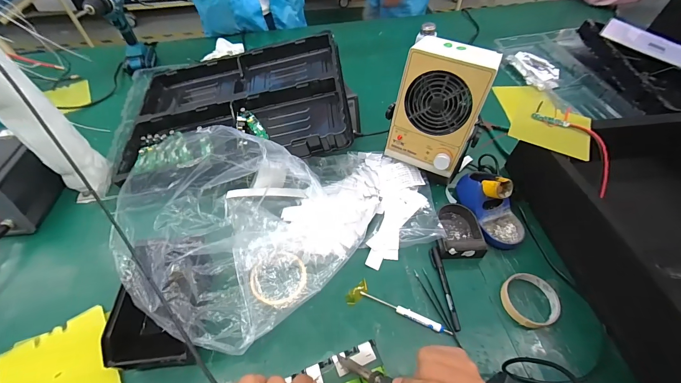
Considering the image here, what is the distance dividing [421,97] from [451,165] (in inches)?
5.39

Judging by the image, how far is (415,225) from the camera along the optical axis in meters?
0.556

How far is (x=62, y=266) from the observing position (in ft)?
1.659

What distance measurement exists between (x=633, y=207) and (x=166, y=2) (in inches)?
114.37

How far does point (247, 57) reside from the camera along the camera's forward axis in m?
0.732

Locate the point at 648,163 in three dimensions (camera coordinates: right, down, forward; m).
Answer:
(0.668, -0.061, 0.649)

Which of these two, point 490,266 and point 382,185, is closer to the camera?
point 490,266

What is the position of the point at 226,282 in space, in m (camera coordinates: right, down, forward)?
(-0.168, 0.134, 0.439)

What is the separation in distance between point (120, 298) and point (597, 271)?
69.3 cm

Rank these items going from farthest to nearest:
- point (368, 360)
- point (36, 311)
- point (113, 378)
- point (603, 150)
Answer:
point (603, 150) > point (36, 311) > point (113, 378) > point (368, 360)

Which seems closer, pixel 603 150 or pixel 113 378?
pixel 113 378

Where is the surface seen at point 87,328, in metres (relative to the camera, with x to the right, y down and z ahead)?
(-0.379, 0.205, 0.448)

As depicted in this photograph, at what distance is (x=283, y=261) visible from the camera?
18.26 inches

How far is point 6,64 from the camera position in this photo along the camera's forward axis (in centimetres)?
44.7

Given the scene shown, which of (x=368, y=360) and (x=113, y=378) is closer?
(x=368, y=360)

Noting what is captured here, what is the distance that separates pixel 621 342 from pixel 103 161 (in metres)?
0.940

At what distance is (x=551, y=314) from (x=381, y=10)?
4.630ft

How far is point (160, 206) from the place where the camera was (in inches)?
19.71

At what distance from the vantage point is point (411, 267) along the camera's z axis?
0.518 m

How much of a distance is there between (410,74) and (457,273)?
345 mm

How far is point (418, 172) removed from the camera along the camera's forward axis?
619mm

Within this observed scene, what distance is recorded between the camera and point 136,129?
655mm

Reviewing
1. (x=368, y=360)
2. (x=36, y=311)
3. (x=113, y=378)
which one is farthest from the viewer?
(x=36, y=311)
